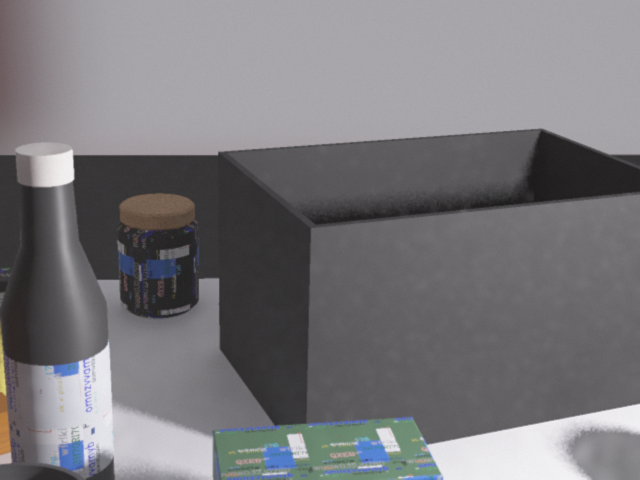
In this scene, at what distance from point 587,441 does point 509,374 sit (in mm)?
74

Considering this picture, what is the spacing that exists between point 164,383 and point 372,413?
0.620ft

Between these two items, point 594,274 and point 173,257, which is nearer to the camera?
point 594,274

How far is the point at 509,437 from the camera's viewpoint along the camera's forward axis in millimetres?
743

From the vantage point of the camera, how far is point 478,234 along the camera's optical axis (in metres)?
0.690

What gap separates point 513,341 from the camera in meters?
0.730

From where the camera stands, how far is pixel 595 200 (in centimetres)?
71.8

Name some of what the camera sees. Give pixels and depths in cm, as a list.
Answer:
- bottle [55,328]: 56.9 cm

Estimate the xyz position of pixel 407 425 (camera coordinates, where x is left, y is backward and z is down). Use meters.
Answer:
(-0.050, -0.590, 0.105)

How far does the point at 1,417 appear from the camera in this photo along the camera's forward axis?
694mm

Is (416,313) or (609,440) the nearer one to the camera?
(416,313)

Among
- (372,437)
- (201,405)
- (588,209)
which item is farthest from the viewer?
(201,405)

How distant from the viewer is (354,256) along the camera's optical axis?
66.0 cm

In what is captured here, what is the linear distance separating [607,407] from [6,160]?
4639 mm

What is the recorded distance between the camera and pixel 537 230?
70.7 cm

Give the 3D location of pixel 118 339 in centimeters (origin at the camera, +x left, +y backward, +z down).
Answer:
(17.2, -88.4, 8.5)

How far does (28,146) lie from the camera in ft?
1.871

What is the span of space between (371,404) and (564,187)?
0.303m
